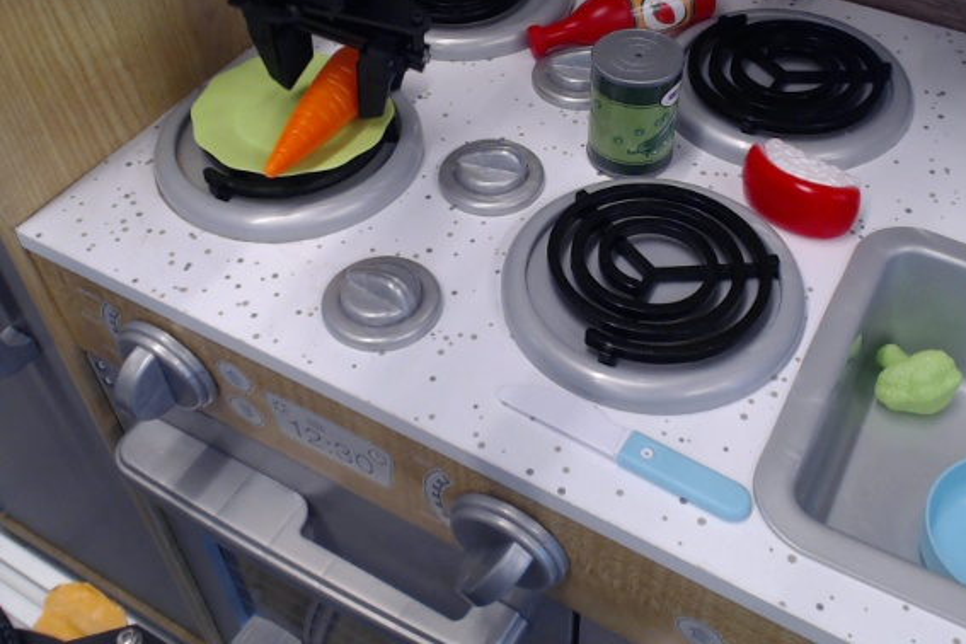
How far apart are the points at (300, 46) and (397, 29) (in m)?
0.082
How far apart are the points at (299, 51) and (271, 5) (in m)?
0.041
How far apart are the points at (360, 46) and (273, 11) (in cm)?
4.3
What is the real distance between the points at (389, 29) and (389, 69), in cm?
1.8
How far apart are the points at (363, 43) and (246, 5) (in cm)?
5.6
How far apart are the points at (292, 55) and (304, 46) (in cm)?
1.3
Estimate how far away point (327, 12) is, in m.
0.463
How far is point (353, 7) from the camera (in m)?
0.464
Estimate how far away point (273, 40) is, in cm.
48.9
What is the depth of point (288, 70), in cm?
51.7
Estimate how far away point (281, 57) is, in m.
0.504
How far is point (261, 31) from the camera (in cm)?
48.7
